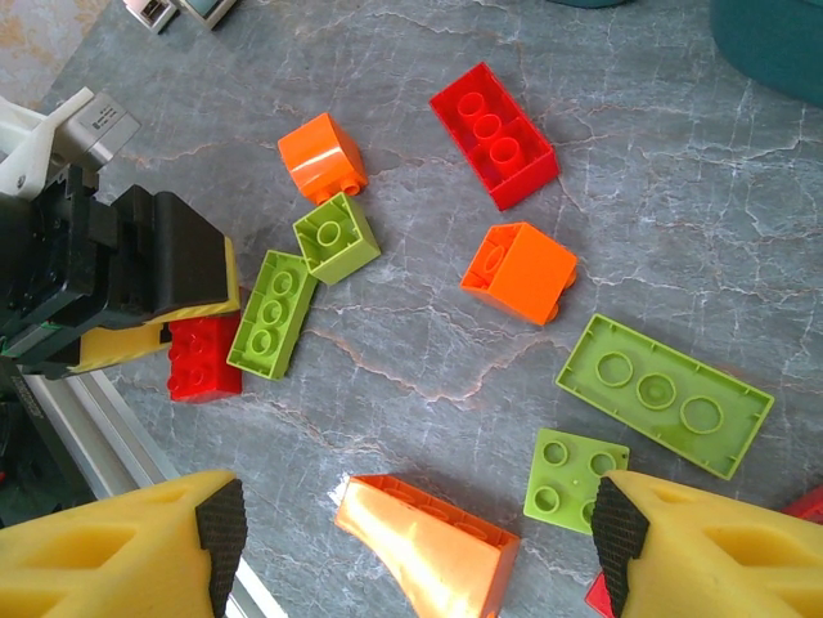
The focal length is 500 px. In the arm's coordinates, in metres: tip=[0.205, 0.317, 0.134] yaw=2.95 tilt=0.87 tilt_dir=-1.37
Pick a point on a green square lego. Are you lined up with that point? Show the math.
Green square lego: at (575, 480)
Spot straight below the gripper: (534, 486)
Gap right in the image: about 0.014 m
Gap up in the image: about 0.002 m
Image right, in the arm's axes = (cos(yaw), sin(yaw)) = (cos(2.95), sin(2.95)) = (-0.982, 0.190)
Image up, in the arm's axes = (-sin(yaw), cos(yaw)) = (-0.190, -0.982)
Move = gap right * image right + gap up * image up = 0.014 * (-0.982, 0.190) + 0.002 * (-0.190, -0.982) = (-0.014, 0.001) m
New position = tip + move = (0.205, 0.317) + (-0.014, 0.001) = (0.191, 0.318) m
Distance to move = sqrt((-0.014)^2 + 0.001^2) = 0.014 m
Lined up (within 0.02 m)? 0.014 < 0.02, so yes
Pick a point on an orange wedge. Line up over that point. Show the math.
Orange wedge: at (431, 541)
Spot straight below the gripper: (534, 486)
Gap right in the image: about -0.035 m
Gap up in the image: about -0.018 m
Image right, in the arm's axes = (cos(yaw), sin(yaw)) = (cos(2.95), sin(2.95)) = (-0.982, 0.190)
Image up, in the arm's axes = (-sin(yaw), cos(yaw)) = (-0.190, -0.982)
Move = gap right * image right + gap up * image up = -0.035 * (-0.982, 0.190) + (-0.018) * (-0.190, -0.982) = (0.038, 0.011) m
New position = tip + move = (0.205, 0.317) + (0.038, 0.011) = (0.243, 0.328) m
Distance to move = sqrt(0.038^2 + 0.011^2) = 0.040 m
Lined up before the move (within 0.02 m)? 0.040 >= 0.02, so no
